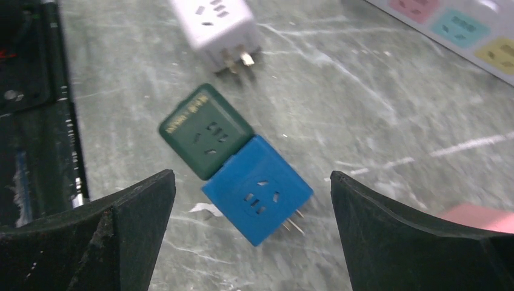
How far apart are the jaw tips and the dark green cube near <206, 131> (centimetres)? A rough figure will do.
7cm
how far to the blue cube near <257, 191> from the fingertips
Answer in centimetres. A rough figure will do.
4cm
